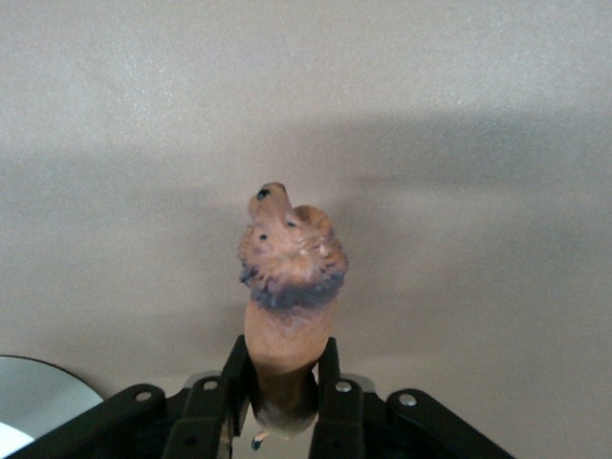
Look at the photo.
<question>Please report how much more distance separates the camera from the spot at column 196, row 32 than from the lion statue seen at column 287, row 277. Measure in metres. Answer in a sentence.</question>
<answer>Subtracting the depth of the lion statue seen at column 287, row 277 from that of the spot at column 196, row 32 gives 0.049 meters.</answer>
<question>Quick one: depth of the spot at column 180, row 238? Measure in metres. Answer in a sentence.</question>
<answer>The distance between the lens and the spot at column 180, row 238 is 0.172 meters.</answer>
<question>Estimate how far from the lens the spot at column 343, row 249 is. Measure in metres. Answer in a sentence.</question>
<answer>From where the picture was taken, the spot at column 343, row 249 is about 0.175 meters away.</answer>
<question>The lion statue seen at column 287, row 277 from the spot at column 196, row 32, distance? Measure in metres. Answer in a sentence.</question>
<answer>Between the lion statue seen at column 287, row 277 and the spot at column 196, row 32, the distance is 0.112 meters.</answer>
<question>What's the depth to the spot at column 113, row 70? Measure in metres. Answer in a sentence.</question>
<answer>The range from the camera to the spot at column 113, row 70 is 0.151 meters.</answer>
